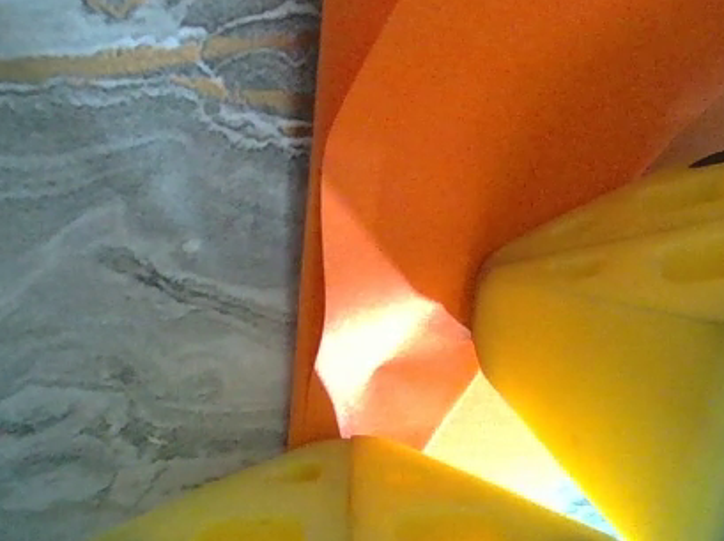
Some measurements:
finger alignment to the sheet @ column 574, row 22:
right by 2.8 centimetres, up by 5.7 centimetres
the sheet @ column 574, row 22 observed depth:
8.5 centimetres
